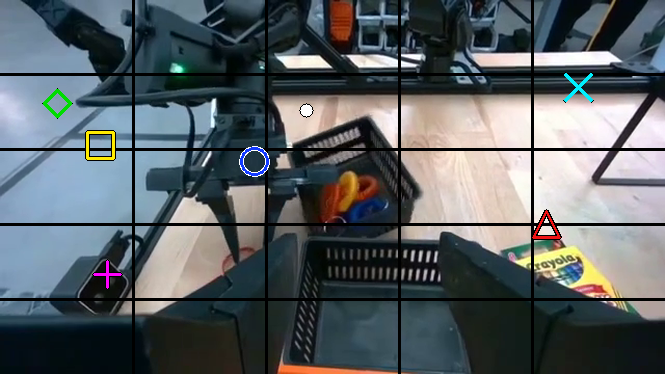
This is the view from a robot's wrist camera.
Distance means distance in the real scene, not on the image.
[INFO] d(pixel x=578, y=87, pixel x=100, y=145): 2348 millimeters
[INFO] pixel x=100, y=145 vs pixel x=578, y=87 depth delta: 1450 millimeters
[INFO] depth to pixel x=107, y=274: 305 millimeters
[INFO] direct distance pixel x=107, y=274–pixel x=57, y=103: 2924 millimeters
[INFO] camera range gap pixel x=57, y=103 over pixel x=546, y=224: 2091 millimeters
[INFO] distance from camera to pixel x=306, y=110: 582 millimeters
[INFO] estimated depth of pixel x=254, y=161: 286 millimeters
